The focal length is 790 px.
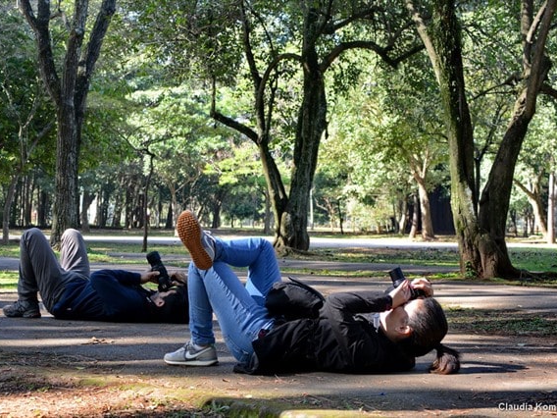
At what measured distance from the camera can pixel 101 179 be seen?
62143mm

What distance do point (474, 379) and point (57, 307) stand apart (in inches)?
166

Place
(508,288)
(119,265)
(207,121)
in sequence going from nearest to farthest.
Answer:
(508,288) → (119,265) → (207,121)

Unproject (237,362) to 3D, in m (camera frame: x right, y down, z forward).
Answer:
(-0.28, 1.07, 5.50)

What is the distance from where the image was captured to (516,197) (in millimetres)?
64873

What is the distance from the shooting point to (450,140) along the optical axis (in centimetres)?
1473

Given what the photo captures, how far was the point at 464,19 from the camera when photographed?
75.9 feet

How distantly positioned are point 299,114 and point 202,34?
4.74 m

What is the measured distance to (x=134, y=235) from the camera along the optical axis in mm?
47801

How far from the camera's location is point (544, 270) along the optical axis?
18940 millimetres

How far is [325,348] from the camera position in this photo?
16.5 ft

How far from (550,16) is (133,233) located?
44533 millimetres

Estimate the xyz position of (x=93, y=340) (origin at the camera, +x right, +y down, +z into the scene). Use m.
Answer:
(-1.54, 1.10, 6.54)

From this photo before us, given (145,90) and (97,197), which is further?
(97,197)

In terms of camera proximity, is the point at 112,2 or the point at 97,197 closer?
the point at 112,2

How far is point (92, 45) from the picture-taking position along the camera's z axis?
2184 cm

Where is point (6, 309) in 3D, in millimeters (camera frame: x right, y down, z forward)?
(-2752, 1017, 7935)

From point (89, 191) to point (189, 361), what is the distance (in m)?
60.5

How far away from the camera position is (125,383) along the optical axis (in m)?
4.81

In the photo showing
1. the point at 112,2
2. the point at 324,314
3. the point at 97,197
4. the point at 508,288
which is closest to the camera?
the point at 324,314

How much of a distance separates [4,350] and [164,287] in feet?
5.70

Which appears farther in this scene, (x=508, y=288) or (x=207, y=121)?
(x=207, y=121)

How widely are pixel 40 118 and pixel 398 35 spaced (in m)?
15.8
